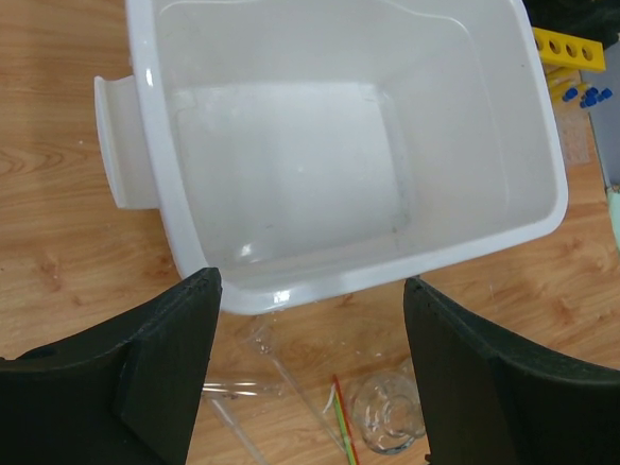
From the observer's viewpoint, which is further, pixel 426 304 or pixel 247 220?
pixel 247 220

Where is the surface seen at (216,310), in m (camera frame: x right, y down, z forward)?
(-0.033, 0.027, 0.145)

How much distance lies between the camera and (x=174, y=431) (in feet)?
0.339

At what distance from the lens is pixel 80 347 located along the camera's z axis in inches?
3.00

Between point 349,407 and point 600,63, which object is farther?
point 600,63

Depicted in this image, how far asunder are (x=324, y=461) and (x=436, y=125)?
37.6 cm

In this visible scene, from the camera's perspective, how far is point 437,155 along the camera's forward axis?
46.5 centimetres

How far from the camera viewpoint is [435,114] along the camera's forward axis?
456 millimetres

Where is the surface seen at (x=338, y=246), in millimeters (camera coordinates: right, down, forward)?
(31, 16, 458)

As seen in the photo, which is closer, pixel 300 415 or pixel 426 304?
pixel 426 304

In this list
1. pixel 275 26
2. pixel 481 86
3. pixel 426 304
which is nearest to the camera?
pixel 426 304

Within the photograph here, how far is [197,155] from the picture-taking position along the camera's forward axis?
407 millimetres

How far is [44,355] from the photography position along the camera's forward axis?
0.232ft

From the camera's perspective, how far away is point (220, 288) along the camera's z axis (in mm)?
152

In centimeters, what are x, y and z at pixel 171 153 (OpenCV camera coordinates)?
(-7.5, -4.3, 22.3)

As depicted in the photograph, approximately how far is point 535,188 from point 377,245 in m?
0.176

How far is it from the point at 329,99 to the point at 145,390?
434 mm

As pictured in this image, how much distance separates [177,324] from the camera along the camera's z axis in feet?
0.341

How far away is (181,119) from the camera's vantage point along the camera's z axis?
1.325 ft

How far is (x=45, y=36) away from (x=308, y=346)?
380mm

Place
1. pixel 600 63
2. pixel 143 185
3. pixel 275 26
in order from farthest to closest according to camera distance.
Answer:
1. pixel 600 63
2. pixel 275 26
3. pixel 143 185

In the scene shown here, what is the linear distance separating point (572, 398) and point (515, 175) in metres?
0.374

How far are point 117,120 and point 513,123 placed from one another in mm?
331
